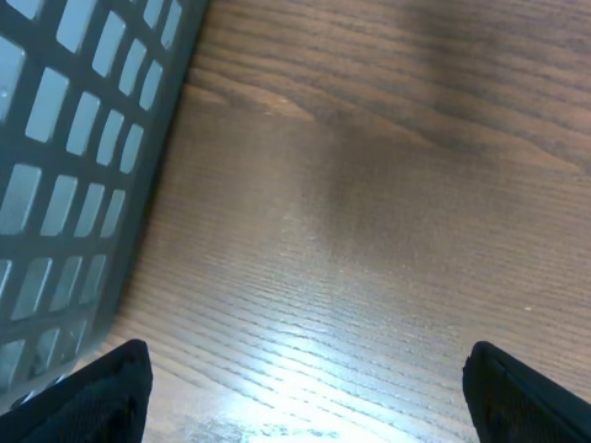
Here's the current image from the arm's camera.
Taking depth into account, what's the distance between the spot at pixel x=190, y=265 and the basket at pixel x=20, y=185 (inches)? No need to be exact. Around 5 inches
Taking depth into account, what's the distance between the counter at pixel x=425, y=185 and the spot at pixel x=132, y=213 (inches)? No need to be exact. Around 7 inches
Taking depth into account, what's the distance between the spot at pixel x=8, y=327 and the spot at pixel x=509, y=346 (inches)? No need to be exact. Around 10 inches
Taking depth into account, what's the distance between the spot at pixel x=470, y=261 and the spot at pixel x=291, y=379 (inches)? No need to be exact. Around 5 inches
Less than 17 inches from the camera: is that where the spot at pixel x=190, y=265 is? Yes
